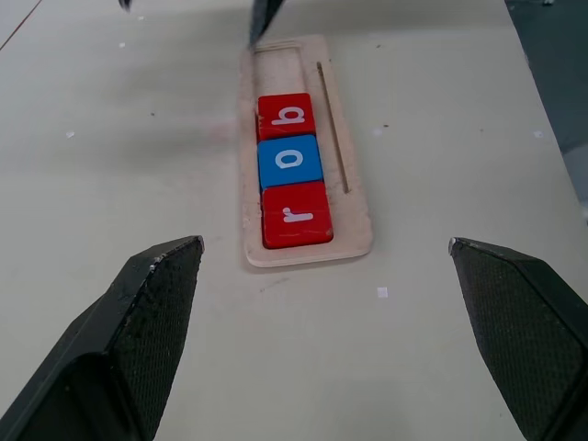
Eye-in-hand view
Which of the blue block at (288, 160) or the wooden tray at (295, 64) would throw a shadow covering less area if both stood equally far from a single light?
the blue block
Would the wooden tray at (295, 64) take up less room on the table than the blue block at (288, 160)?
no
